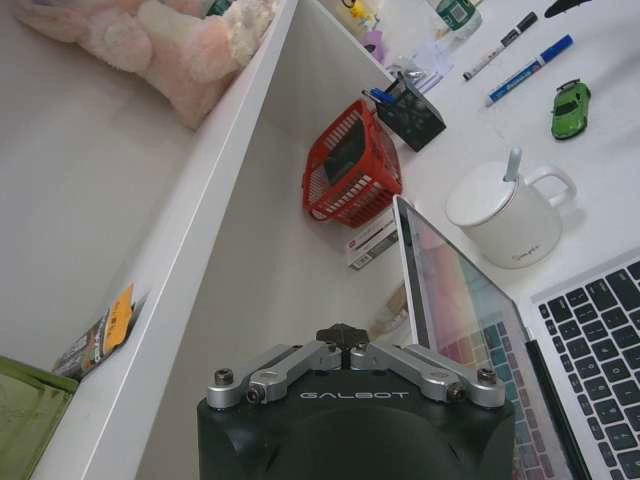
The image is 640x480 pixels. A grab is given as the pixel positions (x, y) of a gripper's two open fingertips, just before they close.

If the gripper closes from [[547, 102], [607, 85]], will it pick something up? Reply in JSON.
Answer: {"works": true}

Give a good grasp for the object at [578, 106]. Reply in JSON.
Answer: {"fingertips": [[549, 119], [597, 102]]}

